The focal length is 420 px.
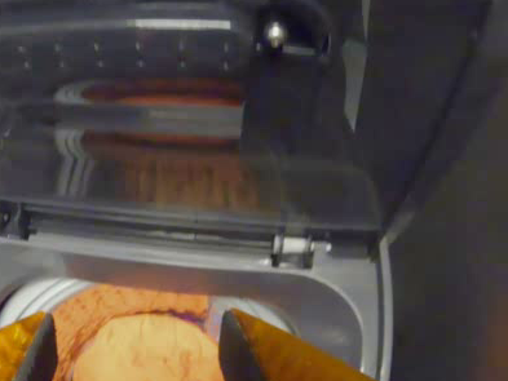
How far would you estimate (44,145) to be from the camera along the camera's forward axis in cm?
22.1

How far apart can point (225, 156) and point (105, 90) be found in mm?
78

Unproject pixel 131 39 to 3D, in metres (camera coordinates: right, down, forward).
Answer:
(-0.051, -0.076, 0.165)

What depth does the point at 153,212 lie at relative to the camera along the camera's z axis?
0.272m

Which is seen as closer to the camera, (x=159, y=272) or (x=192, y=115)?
(x=192, y=115)

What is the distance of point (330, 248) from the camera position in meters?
0.292

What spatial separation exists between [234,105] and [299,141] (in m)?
0.044

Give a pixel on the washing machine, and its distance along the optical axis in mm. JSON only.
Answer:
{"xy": [148, 274], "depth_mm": 291}

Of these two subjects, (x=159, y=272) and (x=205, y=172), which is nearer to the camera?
(x=205, y=172)

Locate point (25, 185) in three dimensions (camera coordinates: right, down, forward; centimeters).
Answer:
(-15.5, -0.2, 25.4)

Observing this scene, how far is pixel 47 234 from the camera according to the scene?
0.933 feet

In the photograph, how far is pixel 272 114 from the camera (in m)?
0.208

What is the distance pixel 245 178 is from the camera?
247 millimetres

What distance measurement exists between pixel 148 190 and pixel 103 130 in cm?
5.9

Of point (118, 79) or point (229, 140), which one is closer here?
point (118, 79)

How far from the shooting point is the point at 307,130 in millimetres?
218

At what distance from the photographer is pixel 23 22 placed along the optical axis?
0.151m

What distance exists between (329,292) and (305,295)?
0.076 feet
